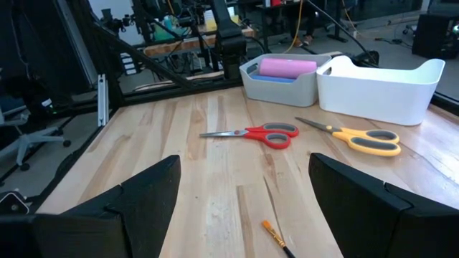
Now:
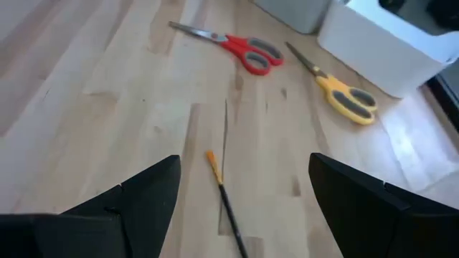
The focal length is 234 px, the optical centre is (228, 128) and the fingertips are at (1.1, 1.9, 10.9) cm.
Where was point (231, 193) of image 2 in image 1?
[296, 252]
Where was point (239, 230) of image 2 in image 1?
out of view
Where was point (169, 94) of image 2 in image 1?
[216, 186]
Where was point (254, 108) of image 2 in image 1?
[289, 175]
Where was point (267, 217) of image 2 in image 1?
out of view
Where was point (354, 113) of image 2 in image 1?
[379, 149]
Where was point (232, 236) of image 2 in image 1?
out of view
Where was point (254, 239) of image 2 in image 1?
out of view
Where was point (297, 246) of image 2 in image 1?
out of view
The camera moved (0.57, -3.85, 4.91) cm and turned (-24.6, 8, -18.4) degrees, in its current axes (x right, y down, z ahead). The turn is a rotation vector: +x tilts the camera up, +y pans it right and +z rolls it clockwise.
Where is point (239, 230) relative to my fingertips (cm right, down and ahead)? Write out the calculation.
Match in image 1: out of view, so can't triangulate
Estimated depth ≈ 22.3 cm
Right of the camera = (x - centre x) × depth / focal length = (239 - 228) × 22.3 / 234 = 1.0 cm
Down from the camera = (y - centre y) × depth / focal length = (230 - 128) × 22.3 / 234 = 9.7 cm
Offset = (right, down, depth) - fingertips = (1.0, 9.7, 22.3) - (1.1, 1.9, 10.9) = (-0.1, 7.8, 11.4) cm
Between the fingers? no
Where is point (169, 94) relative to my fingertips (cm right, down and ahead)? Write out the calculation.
Match in image 1: (216, 186)
Lens distortion: small
Corrected for the turn = (216, 186) rotated by (24.6, -8, 18.4) degrees = (181, 73)
Parallax in y = 73 - 94 = -21 px
Pixels from centre = 73 - 128 = -55 px
Depth = (focal length × move down - pixels from centre × move ahead) / parallax = (234 × (-3.85) - (-55) × 4.91) / (-21) = (-900.9 - (-270.05)) / (-21) = -630.85 / (-21) = 30.0 cm
Right of the camera = (x - centre x) × depth / focal length = (169 - 228) × 30.0 / 234 = -7.6 cm
Down from the camera = (y - centre y) × depth / focal length = (94 - 128) × 30.0 / 234 = -4.4 cm
Offset = (right, down, depth) - fingertips = (-7.6, -4.4, 30.0) - (1.1, 1.9, 10.9) = (-8.7, -6.3, 19.1) cm
Between the fingers? no
